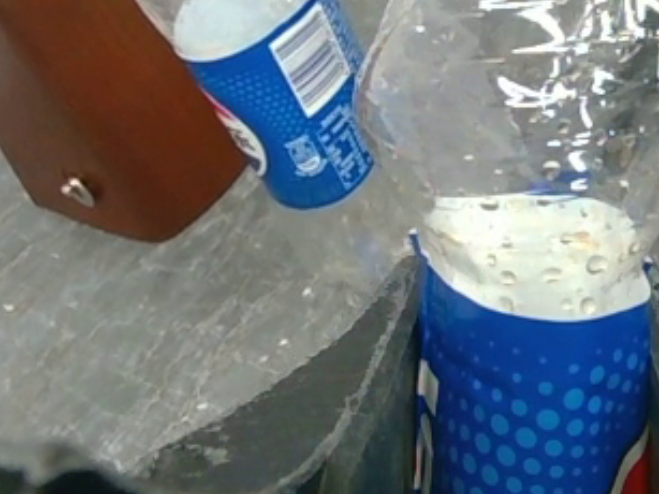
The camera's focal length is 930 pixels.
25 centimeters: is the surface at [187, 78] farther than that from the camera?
Yes

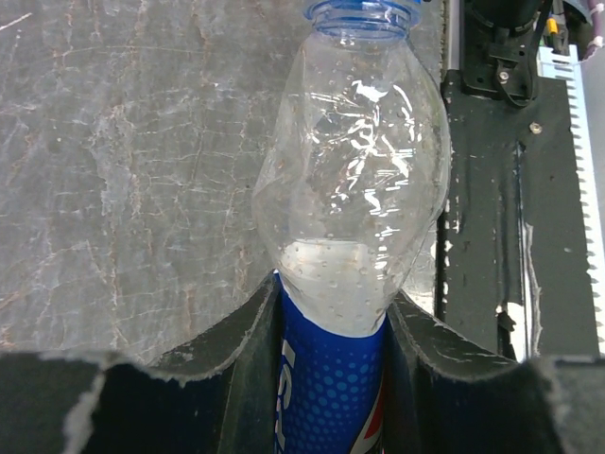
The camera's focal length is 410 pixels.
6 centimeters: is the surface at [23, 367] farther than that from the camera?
No

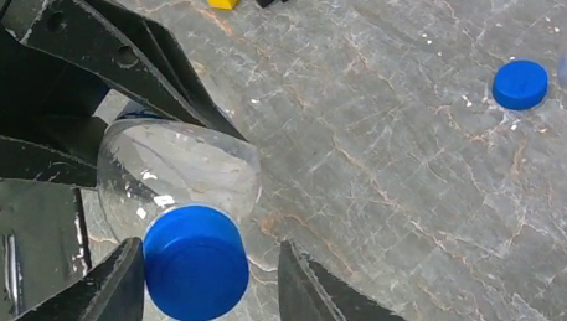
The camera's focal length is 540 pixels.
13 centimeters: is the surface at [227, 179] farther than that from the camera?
Yes

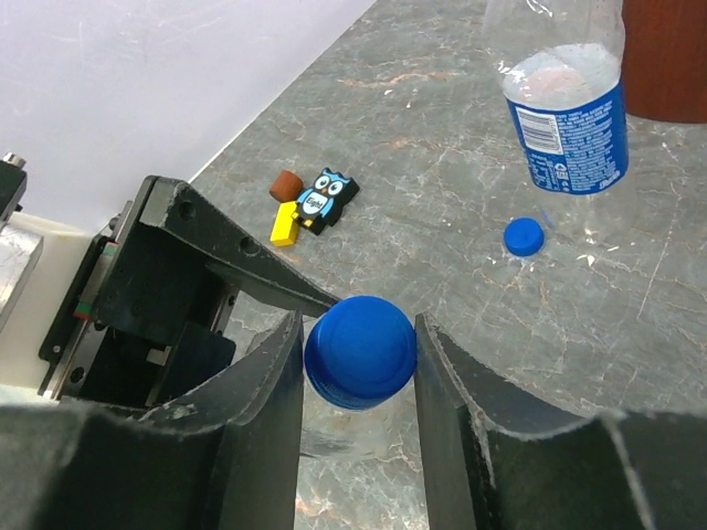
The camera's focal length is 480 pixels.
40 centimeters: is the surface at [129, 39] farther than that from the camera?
Yes

